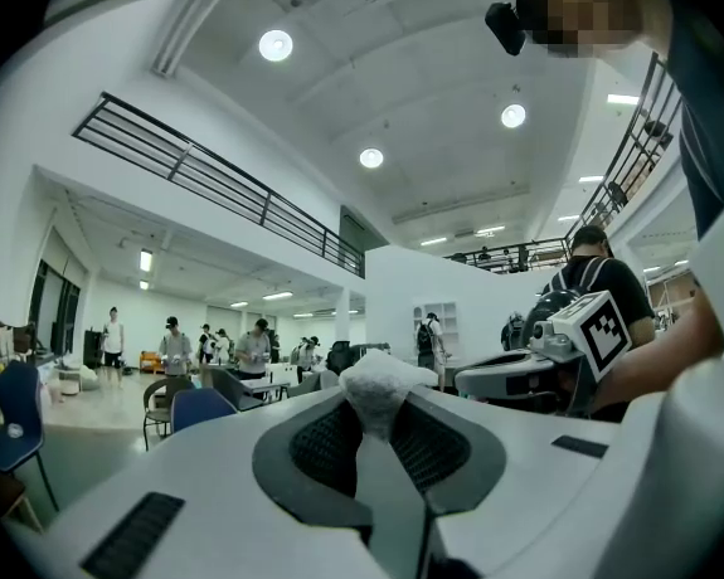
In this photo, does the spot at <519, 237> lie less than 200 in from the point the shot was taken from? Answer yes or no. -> no
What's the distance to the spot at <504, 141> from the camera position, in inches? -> 159.6 in
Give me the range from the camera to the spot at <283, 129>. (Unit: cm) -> 358.9 cm
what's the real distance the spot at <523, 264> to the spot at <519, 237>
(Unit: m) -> 4.718 m
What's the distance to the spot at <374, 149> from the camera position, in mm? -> 3995 mm
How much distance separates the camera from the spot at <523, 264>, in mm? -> 5080 mm
